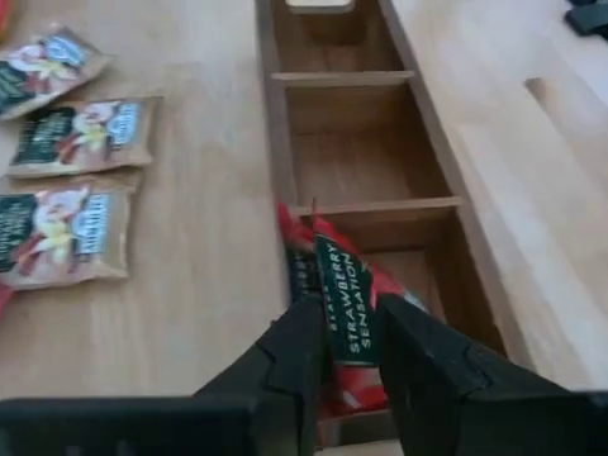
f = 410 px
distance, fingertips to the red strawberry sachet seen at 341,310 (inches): 0.3
